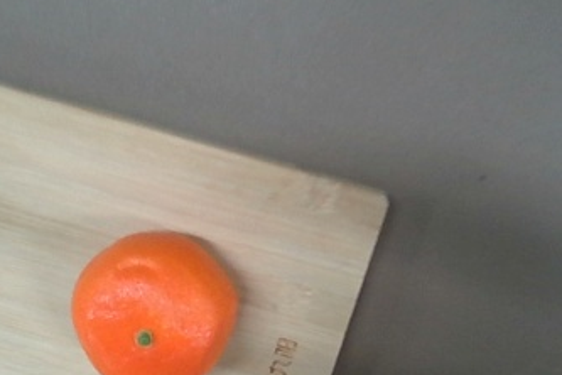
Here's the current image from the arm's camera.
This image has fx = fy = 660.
**Right or left: which way would the orange seen at (156,304) need to move to be horizontally centred in the frame?
[A] right [B] left**
[A] right

**Is the width of the orange seen at (156,304) smaller than 0.1 meters?
[A] No [B] Yes**
[B] Yes

